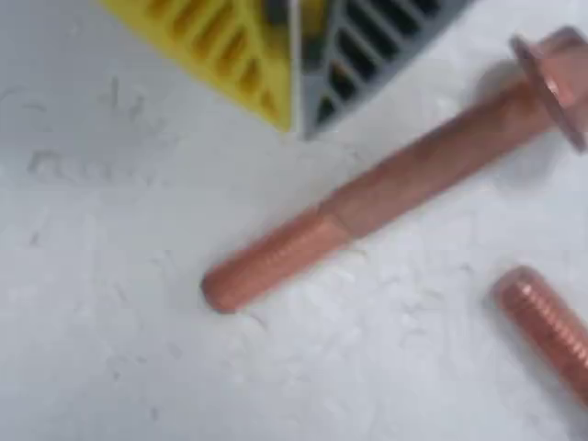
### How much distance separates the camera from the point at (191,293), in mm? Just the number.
158

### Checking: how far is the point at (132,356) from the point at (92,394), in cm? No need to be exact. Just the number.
2

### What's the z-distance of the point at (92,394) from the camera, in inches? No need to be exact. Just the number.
6

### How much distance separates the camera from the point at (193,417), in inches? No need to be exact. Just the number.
6

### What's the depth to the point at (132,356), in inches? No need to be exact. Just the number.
6

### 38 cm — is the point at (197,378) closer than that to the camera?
yes

